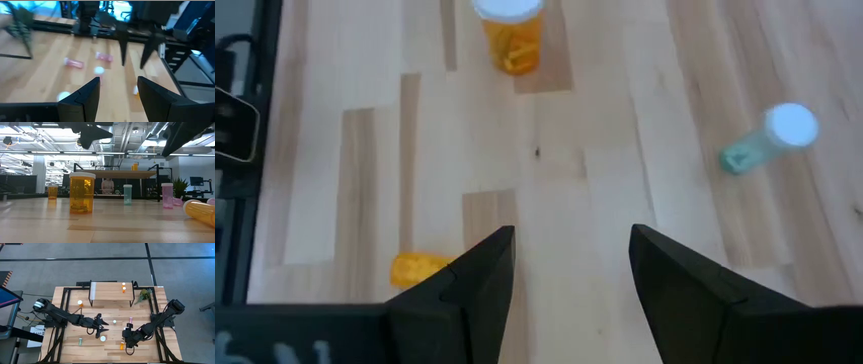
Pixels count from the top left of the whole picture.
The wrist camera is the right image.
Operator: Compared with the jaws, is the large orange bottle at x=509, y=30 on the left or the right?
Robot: Left
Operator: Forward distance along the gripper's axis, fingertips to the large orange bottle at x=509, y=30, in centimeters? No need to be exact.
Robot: 13 centimeters
